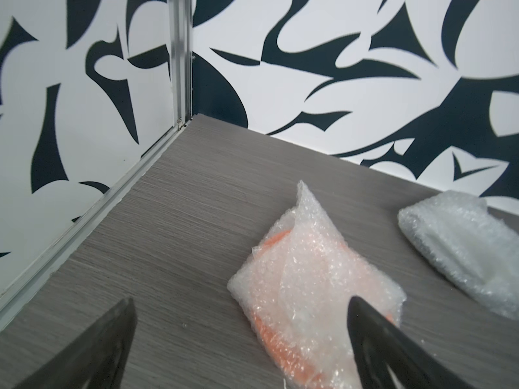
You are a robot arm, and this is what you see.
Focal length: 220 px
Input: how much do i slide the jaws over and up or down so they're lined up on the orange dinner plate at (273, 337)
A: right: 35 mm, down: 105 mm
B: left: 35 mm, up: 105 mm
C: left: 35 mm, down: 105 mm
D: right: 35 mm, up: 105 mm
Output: A
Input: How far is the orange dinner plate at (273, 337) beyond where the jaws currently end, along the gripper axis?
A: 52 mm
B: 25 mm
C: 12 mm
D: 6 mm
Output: A
